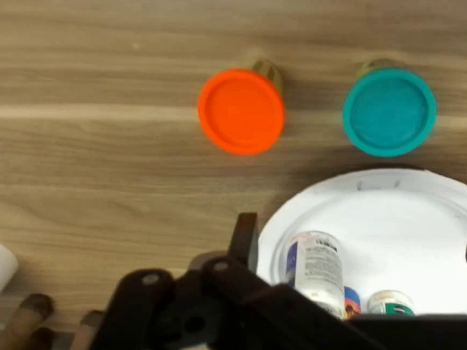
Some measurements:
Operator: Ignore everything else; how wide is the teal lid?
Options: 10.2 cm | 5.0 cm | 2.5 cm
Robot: 5.0 cm
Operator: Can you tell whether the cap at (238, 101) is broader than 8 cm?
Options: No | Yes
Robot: No
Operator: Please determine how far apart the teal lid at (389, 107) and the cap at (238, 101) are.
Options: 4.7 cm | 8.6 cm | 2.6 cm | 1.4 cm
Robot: 8.6 cm
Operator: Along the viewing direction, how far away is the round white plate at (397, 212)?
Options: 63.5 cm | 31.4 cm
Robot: 31.4 cm
